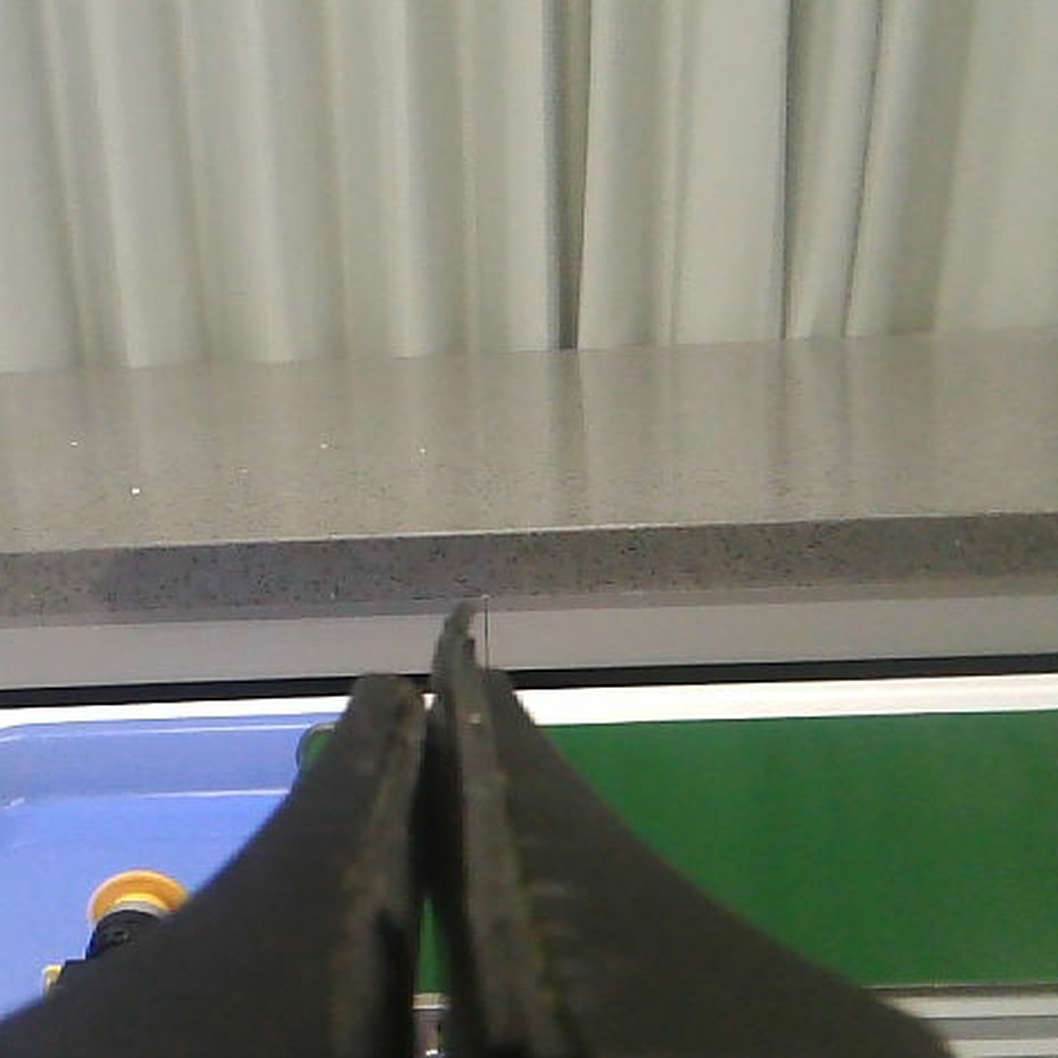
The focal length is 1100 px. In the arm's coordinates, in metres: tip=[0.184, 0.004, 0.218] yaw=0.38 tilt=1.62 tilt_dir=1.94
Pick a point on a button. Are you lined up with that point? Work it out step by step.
Button: pixel (131, 892)
Where the gripper would land if lowered vertically: below the picture
Offset right in the picture ≈ -0.107 m
Offset up in the picture ≈ 0.248 m
Picture right, in the arm's axes = (cos(yaw), sin(yaw)) = (cos(0.38), sin(0.38)) = (0.929, 0.371)
Picture up, in the arm's axes = (-sin(yaw), cos(yaw)) = (-0.371, 0.929)
Move = offset right * picture right + offset up * picture up = -0.107 * (0.929, 0.371) + 0.248 * (-0.371, 0.929) = (-0.191, 0.191) m
Goal = tip + move = (0.184, 0.004) + (-0.191, 0.191) = (-0.007, 0.195) m
Length of the move = sqrt((-0.191)^2 + 0.191^2) = 0.270 m
Lined up (within 0.02 m)? 0.270 >= 0.02, so no
